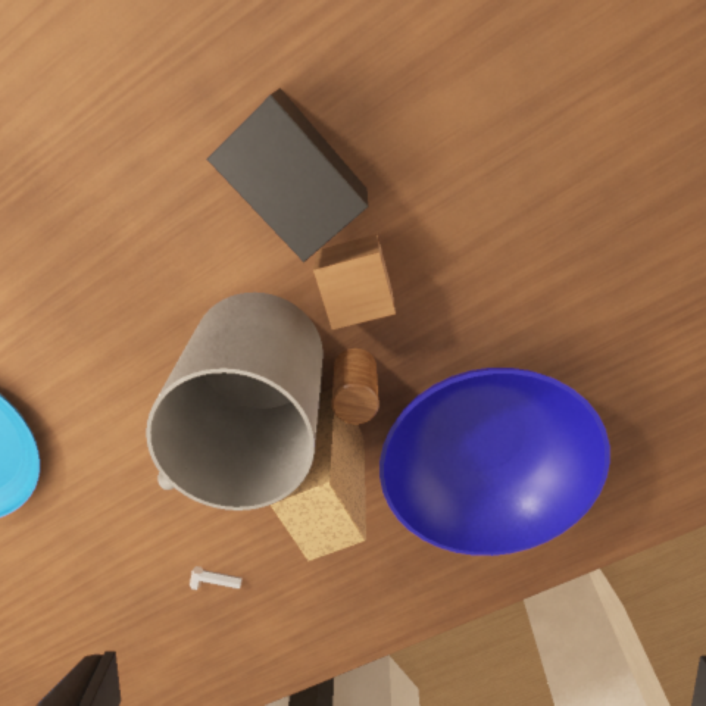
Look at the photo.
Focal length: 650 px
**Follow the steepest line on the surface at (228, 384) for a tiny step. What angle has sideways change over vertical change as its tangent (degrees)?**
90 deg

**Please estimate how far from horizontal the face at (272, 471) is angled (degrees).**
90 deg

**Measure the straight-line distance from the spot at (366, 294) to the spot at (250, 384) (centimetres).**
11.9 cm

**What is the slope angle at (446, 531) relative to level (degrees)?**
64 deg

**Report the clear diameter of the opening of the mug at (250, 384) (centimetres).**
8.6 cm

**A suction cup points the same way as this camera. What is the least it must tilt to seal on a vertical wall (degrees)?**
64 deg

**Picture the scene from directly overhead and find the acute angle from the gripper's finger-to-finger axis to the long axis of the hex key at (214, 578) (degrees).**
13 deg

